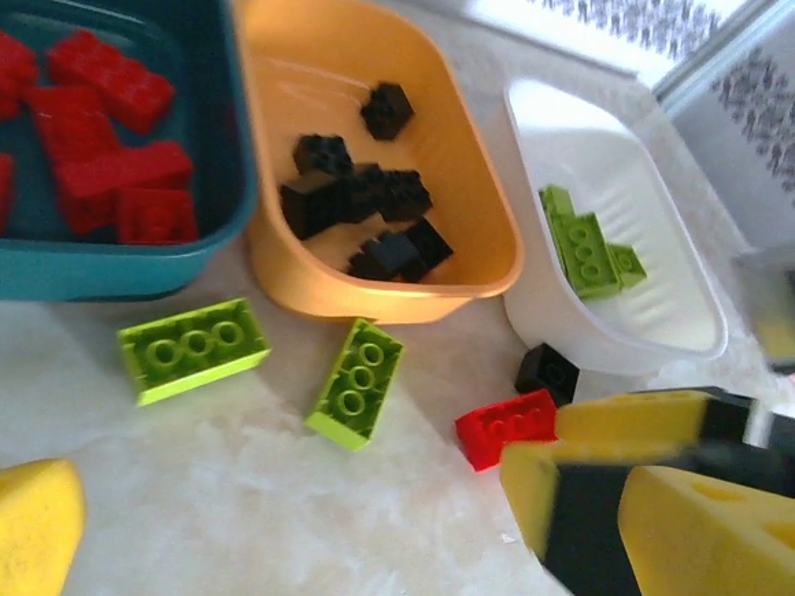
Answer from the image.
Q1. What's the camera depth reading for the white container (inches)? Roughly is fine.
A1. 17

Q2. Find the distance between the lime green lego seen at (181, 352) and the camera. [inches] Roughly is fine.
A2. 10

